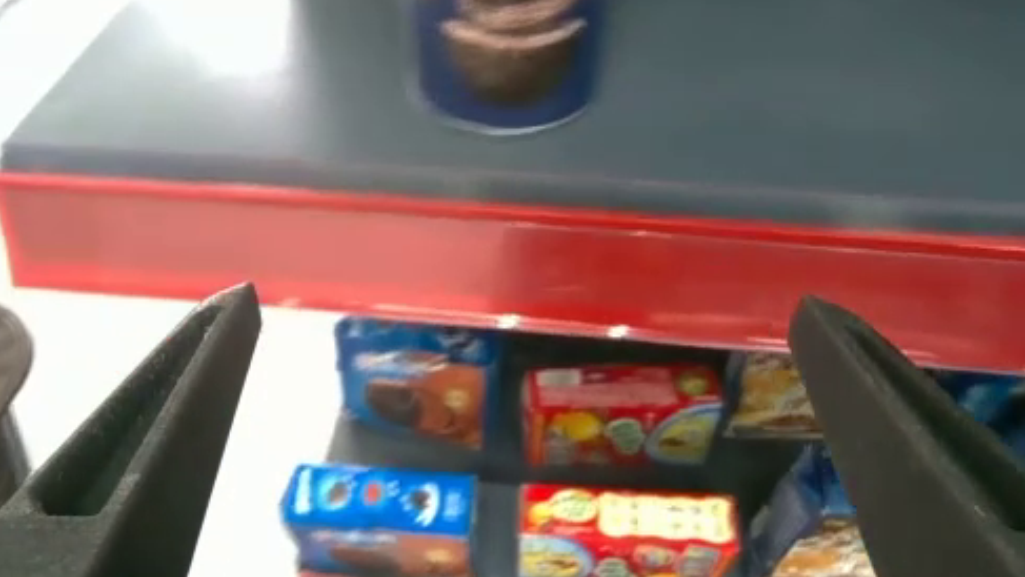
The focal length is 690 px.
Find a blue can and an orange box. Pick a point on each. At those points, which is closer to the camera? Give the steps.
Blue can: pixel (504, 17), depth ≈ 20.2 cm
Orange box: pixel (653, 542), depth ≈ 48.0 cm
Compare the depths: 20.2 < 48.0
Closer: blue can
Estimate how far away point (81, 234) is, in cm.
23.7
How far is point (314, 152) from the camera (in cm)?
22.6
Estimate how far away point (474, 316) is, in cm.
23.2
